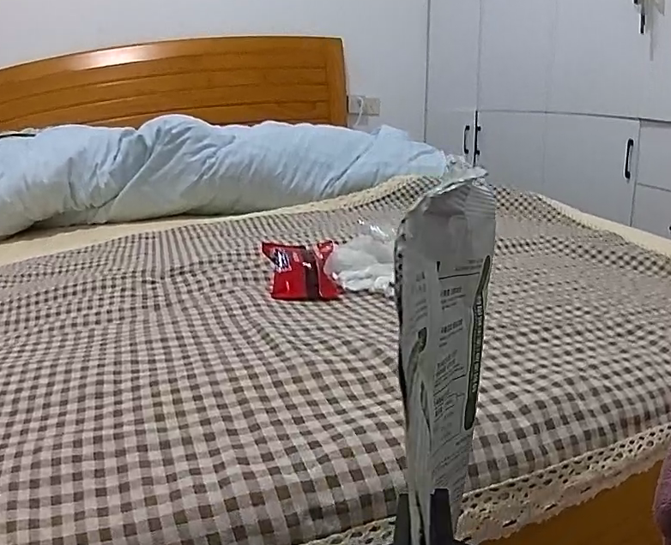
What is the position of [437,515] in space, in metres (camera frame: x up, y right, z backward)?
(-0.046, 0.019, -0.091)

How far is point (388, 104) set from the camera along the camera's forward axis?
2.446 m

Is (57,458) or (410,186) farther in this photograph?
(410,186)

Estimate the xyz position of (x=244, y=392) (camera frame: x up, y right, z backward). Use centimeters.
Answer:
(-7.2, -5.7, -31.8)

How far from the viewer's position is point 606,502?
302 millimetres

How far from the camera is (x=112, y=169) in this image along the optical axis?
1.143 metres

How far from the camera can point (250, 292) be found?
20.72 inches

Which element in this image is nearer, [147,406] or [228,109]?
[147,406]

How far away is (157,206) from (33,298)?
22.28 inches

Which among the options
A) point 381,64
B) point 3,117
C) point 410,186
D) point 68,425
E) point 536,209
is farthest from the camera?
point 381,64

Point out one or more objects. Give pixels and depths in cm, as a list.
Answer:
- grey packet (444, 343): 9.9 cm

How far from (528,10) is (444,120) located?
0.728 metres

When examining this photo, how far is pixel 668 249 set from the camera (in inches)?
30.53

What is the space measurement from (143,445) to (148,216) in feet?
3.156

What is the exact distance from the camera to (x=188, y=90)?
2042 millimetres

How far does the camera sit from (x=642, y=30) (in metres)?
1.269

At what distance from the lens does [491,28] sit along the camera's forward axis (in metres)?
1.964

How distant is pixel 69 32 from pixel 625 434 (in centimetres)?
234.4
